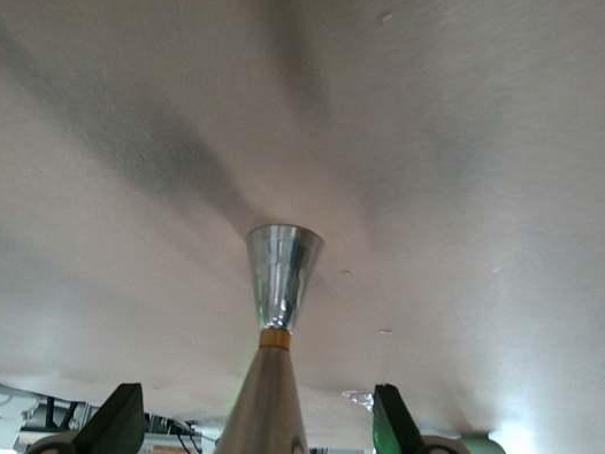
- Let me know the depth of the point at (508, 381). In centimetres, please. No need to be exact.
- approximately 47 centimetres
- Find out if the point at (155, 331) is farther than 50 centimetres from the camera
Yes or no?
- no
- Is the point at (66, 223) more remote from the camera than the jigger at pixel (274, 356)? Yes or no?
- yes
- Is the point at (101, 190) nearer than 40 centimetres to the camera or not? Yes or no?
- yes
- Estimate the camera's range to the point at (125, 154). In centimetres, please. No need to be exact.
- approximately 17 centimetres
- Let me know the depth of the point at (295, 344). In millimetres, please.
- approximately 399 millimetres
